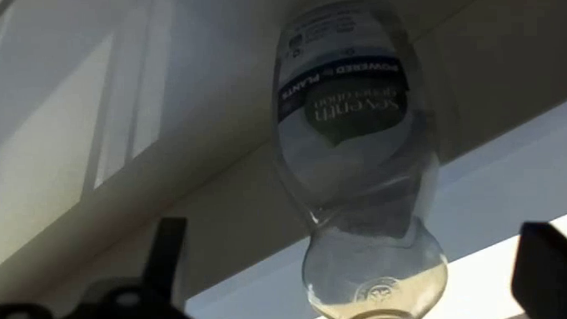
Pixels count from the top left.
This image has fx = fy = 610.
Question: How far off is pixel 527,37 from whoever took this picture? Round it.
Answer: Around 0.34 m

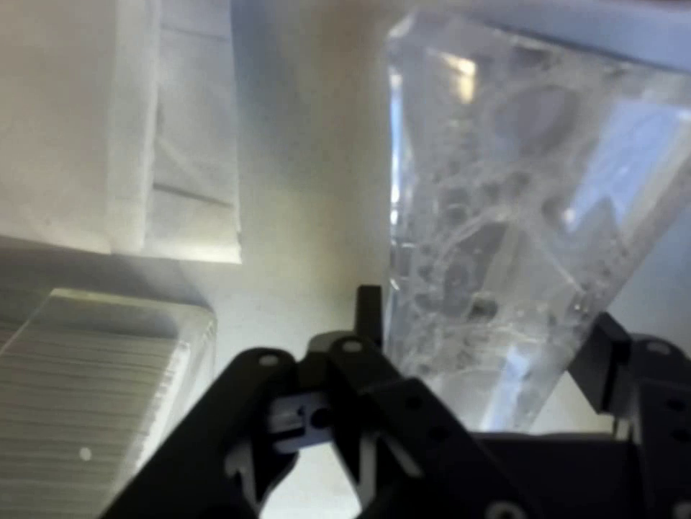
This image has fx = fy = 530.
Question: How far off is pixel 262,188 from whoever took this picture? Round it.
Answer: Around 0.16 m

